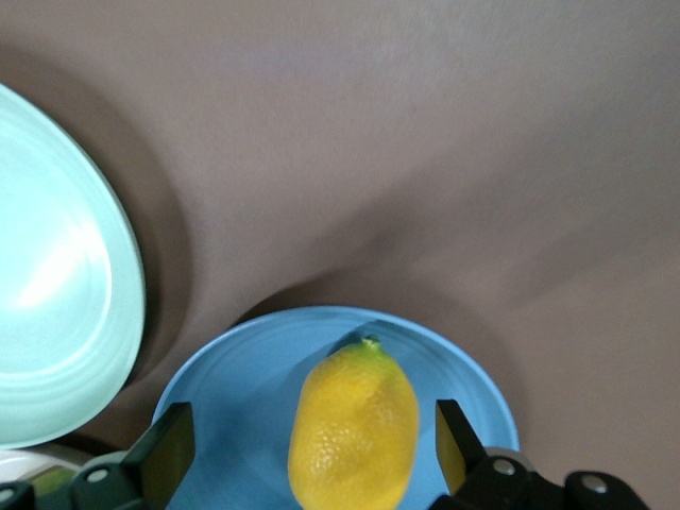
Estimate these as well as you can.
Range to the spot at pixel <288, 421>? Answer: 9.5 inches
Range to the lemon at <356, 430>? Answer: 7.0 inches
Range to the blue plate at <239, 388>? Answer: 9.1 inches
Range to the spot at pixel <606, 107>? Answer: 7.2 inches
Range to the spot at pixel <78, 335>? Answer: 8.5 inches
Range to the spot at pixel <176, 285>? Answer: 8.6 inches
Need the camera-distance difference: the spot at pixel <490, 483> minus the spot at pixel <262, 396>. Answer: -5.4 inches
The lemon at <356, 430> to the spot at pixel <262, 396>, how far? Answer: 3.0 inches
